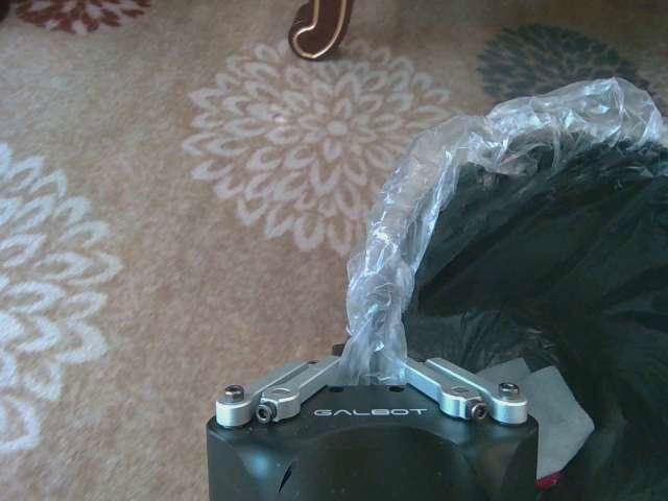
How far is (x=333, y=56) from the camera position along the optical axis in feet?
2.376

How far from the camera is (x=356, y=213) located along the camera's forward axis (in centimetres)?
58.3

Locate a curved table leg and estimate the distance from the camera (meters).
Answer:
[318, 25], 0.656 meters

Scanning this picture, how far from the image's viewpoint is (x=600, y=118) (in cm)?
17.9

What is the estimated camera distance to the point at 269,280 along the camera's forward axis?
20.45 inches

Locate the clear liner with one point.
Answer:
[418,209]

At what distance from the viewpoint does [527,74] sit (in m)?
0.780

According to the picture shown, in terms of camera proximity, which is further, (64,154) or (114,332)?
(64,154)

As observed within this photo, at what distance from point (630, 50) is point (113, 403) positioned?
1.130 m

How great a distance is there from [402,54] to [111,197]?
21.81 inches

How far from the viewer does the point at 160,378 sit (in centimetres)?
44.9

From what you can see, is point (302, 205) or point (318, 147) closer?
point (302, 205)

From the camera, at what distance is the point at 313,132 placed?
0.639 metres

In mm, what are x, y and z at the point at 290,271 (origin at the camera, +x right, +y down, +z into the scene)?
(-58, 20, 528)

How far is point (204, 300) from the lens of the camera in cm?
49.5

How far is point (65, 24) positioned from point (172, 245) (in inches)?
18.02

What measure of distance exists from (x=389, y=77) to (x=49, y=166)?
0.544 m

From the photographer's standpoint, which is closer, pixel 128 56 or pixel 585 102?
pixel 585 102

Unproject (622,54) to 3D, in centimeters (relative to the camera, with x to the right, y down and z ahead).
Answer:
(59.9, -42.1, 85.3)
